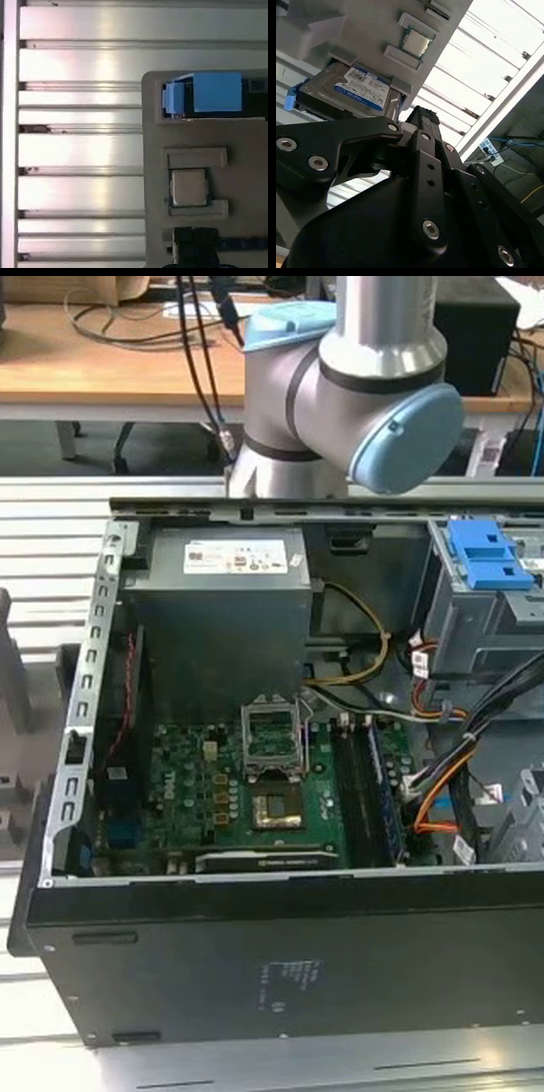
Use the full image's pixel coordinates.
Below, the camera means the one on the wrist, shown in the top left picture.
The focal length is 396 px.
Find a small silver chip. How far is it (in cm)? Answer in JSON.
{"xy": [189, 189], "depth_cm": 35.4}
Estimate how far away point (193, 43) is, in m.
0.377
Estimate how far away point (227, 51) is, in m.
0.376
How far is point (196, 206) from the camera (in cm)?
35.4
